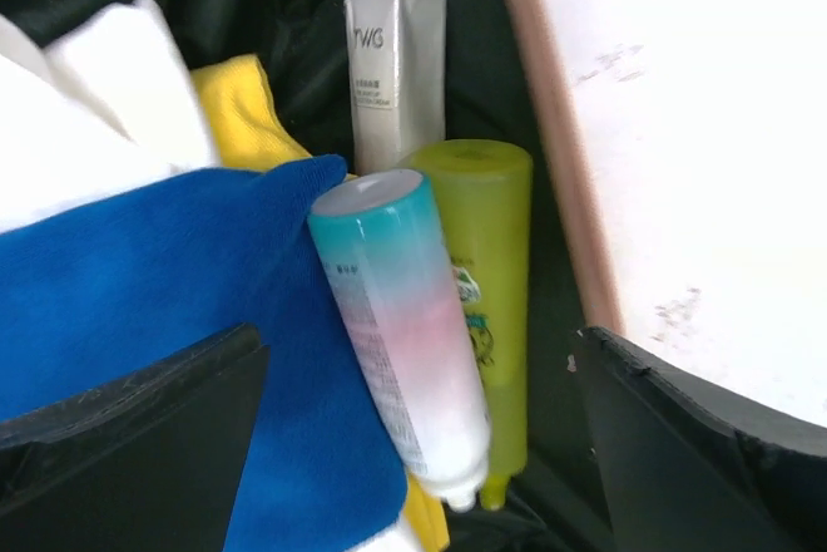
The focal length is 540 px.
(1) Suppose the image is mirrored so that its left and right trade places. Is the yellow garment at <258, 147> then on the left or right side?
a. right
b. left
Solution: a
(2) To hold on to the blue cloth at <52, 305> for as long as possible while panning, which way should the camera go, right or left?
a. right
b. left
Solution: b
